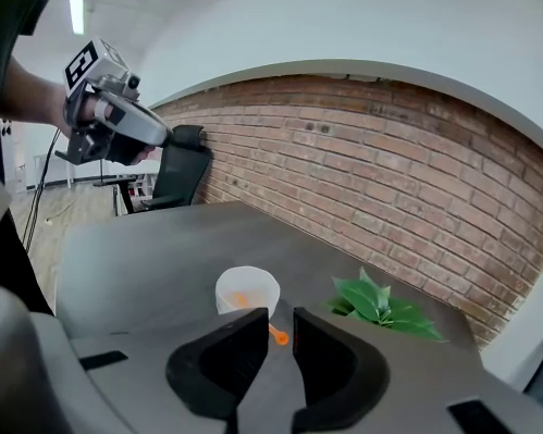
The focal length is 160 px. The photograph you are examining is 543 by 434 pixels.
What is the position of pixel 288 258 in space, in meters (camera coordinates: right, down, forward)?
(0.054, 0.129, 0.500)

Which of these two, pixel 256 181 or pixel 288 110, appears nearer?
pixel 288 110

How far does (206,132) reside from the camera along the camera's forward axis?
1107 millimetres

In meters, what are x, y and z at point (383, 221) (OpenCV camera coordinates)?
(0.405, 0.011, 0.520)

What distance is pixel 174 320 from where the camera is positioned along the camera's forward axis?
9.44 inches

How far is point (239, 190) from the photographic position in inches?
37.57

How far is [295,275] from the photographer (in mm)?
428

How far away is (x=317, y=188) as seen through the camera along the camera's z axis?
668 mm

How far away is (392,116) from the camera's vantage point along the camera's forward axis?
448 mm

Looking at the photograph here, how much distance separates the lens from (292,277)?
41.8 centimetres

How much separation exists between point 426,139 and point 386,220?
1.040 feet

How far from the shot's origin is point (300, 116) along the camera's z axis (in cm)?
66.3

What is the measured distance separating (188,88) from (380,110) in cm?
128.4

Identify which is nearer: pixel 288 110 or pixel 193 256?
pixel 193 256

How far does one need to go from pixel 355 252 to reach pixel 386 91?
0.63 m

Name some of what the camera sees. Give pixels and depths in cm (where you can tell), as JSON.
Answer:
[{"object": "red brick wall", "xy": [406, 169], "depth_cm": 45.0}, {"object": "small green leafy plant", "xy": [377, 301], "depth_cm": 19.1}, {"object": "thin orange star stick", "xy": [278, 334]}, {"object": "small white round cup", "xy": [227, 297]}]

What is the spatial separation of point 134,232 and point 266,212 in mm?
571

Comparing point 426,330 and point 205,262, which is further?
point 205,262
